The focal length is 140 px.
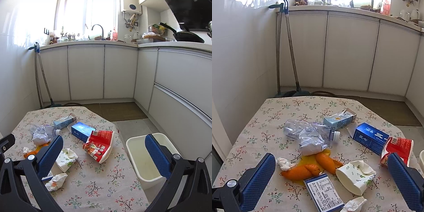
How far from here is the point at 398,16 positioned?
1.17 m

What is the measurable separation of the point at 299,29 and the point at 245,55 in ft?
1.65

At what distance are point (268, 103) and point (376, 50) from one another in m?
0.89

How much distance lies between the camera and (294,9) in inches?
33.68

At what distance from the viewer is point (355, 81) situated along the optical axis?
1.14 m

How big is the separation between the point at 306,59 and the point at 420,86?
38.10 inches

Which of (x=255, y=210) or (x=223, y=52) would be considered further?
(x=223, y=52)

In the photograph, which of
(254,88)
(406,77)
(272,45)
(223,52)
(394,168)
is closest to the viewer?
(394,168)

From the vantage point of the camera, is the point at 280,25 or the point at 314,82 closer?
the point at 280,25

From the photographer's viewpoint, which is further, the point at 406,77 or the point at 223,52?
the point at 406,77

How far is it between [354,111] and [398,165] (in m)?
0.50

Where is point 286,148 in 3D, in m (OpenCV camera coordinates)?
(-0.096, 0.127, 0.397)

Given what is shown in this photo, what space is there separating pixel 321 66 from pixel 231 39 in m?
0.75

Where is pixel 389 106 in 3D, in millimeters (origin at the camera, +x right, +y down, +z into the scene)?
(639, -2, 1127)

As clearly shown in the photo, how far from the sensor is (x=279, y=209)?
237 millimetres

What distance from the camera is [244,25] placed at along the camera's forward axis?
55.4 centimetres

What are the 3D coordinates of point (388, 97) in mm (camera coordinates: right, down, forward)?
(671, -87, 1202)

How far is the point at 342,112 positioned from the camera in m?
0.51

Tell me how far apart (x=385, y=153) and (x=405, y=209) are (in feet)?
0.55

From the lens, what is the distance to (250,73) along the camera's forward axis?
71.7 cm

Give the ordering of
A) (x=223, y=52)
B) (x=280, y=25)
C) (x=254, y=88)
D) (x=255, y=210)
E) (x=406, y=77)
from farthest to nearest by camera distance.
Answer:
(x=406, y=77)
(x=280, y=25)
(x=254, y=88)
(x=223, y=52)
(x=255, y=210)

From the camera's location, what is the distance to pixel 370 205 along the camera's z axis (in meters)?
0.24

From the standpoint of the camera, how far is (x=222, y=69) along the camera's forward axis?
0.47 metres
